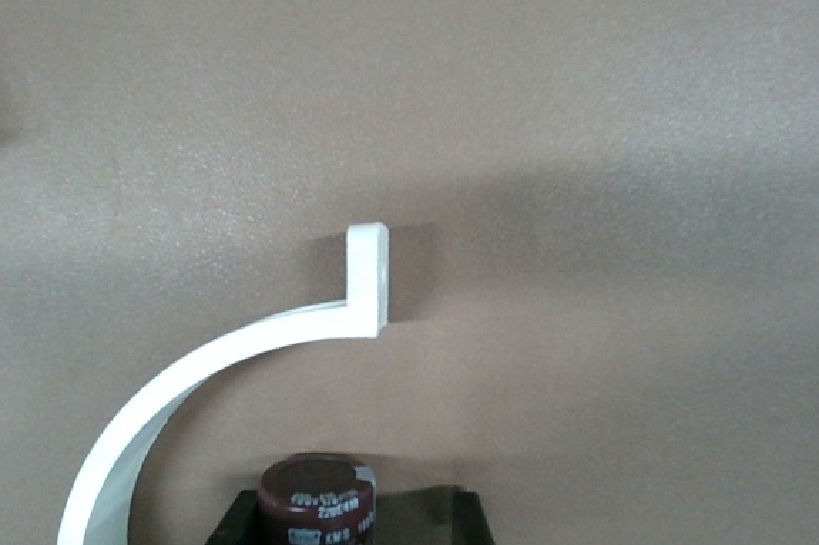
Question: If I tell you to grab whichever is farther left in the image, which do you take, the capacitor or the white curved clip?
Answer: the white curved clip

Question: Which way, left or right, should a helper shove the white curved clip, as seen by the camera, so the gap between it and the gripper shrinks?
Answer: right

